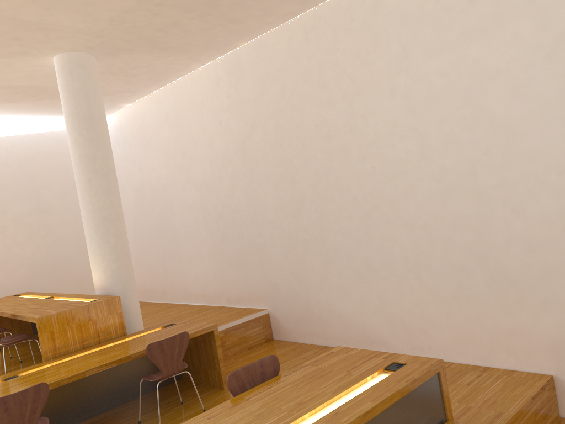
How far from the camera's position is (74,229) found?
26.5 feet

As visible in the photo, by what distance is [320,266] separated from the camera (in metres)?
5.19

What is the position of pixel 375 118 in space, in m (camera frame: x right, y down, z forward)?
(0.84, -0.85, 4.44)

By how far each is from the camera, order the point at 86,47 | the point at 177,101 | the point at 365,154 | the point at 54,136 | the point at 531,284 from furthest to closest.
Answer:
1. the point at 54,136
2. the point at 177,101
3. the point at 86,47
4. the point at 365,154
5. the point at 531,284

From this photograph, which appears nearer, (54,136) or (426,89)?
(426,89)

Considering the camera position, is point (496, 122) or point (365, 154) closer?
point (496, 122)

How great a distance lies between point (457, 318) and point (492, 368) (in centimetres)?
46

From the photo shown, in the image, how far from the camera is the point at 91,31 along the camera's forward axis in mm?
4739

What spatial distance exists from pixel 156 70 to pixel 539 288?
16.1ft

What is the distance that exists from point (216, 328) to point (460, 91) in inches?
115

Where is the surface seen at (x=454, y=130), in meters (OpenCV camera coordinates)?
(1.37, -0.65, 3.91)

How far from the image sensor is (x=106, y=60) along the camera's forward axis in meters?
5.51

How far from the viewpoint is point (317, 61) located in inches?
190

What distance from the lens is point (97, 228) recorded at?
16.9 ft

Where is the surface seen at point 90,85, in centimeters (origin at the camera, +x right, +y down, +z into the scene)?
(-204, -135, 520)

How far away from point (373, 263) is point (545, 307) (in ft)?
5.04

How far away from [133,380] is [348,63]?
362 cm

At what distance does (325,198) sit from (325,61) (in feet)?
4.43

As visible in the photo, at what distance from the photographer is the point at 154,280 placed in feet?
26.1

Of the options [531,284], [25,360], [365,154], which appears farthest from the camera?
[25,360]

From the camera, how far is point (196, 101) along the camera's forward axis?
6.43m

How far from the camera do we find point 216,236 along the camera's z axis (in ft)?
21.4

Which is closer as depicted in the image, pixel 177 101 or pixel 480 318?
pixel 480 318
